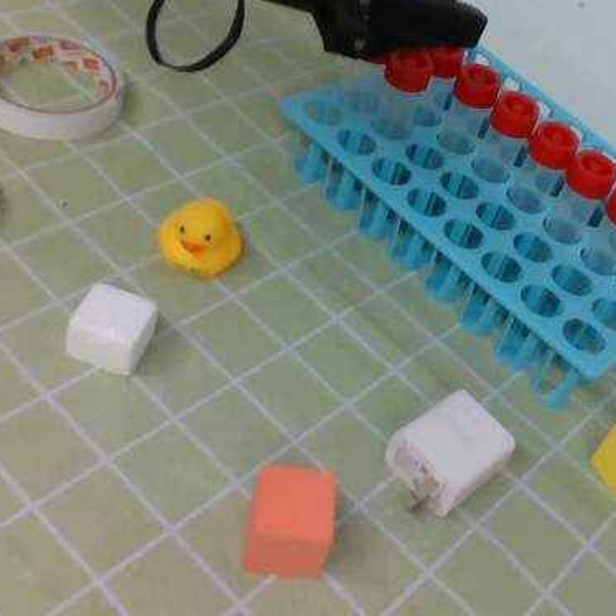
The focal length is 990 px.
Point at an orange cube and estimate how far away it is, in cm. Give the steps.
Pixel: (290, 526)
Opposite edges: (283, 574), (299, 468)
Size in the image = √((299 - 283)² + (574 - 468)²) = 107 px
Physical size ≈ 4.8 cm
Depth = focal length · physical size / size in the image = 990 · 4.8 / 107 = 44.4 cm
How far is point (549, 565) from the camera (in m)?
0.517
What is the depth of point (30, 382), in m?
0.506
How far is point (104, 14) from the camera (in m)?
0.761
